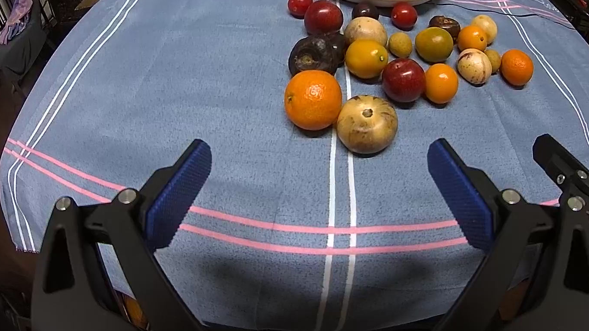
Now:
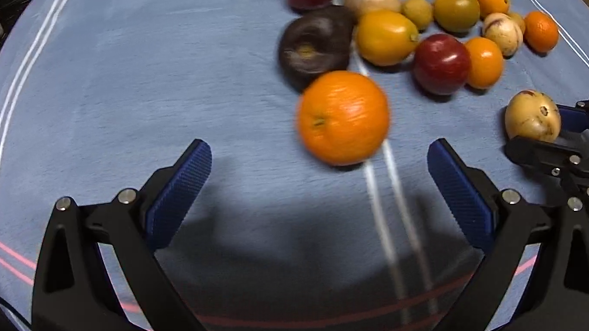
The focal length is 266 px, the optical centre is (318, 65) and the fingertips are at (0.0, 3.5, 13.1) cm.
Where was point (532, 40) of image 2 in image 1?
[506, 74]
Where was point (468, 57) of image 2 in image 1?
[422, 76]
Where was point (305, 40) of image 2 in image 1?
[306, 52]
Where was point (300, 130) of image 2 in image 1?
[284, 104]
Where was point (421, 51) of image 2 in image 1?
[387, 68]
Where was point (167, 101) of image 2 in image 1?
[210, 80]
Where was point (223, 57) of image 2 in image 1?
[253, 59]
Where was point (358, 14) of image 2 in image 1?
[350, 41]
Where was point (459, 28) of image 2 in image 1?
[434, 58]
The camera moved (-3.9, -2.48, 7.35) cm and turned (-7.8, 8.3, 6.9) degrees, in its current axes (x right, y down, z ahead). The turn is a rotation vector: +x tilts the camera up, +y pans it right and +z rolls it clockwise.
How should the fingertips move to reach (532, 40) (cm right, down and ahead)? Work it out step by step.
Match in image 1: (506, 74)
Lens distortion: too large to triangulate
Depth by eye ≈ 20.0 cm
Right of the camera ≈ 21.3 cm
Down from the camera ≈ -2.4 cm
Offset = (right, down, depth) − fingertips = (21.3, -2.4, 20.0) − (0.0, 3.5, 13.1) = (21.3, -5.9, 6.9) cm
Would closing now pinch that exact spot? no
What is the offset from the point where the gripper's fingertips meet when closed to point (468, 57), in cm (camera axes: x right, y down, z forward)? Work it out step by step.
Match in image 1: (422, 76)
Lens distortion: too large to triangulate
Depth by eye ≈ 14.6 cm
Right of the camera ≈ 9.3 cm
Down from the camera ≈ -0.4 cm
Offset = (right, down, depth) − fingertips = (9.3, -0.4, 14.6) − (0.0, 3.5, 13.1) = (9.3, -3.9, 1.5) cm
Would closing now pinch that exact spot? no
